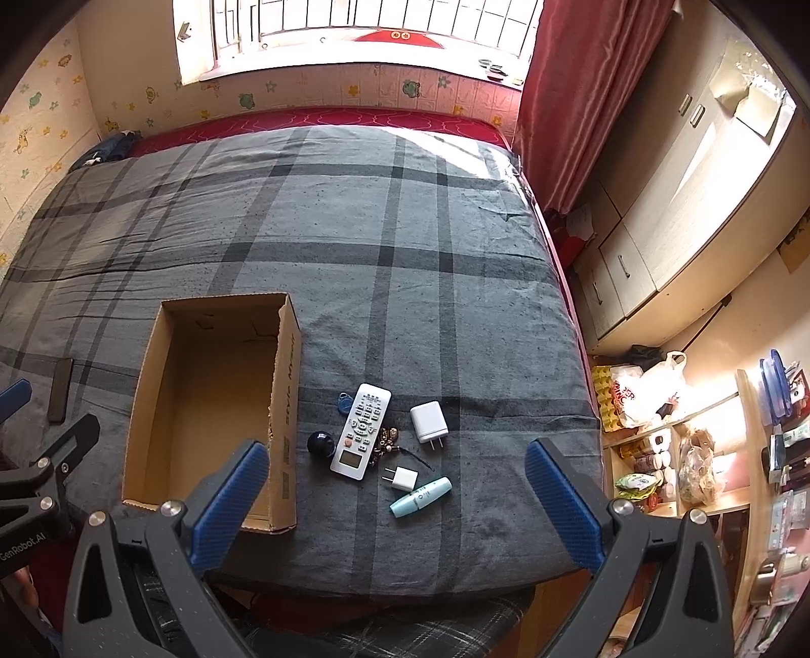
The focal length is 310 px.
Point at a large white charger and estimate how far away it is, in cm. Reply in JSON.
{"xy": [429, 422], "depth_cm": 42.9}
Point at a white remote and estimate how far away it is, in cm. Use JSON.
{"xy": [361, 430], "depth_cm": 42.1}
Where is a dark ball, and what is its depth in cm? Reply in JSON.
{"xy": [321, 443], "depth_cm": 38.8}
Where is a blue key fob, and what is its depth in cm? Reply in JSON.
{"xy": [344, 403], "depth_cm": 44.7}
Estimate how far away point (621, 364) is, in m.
1.183
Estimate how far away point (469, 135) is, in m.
0.921
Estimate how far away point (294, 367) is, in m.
0.429
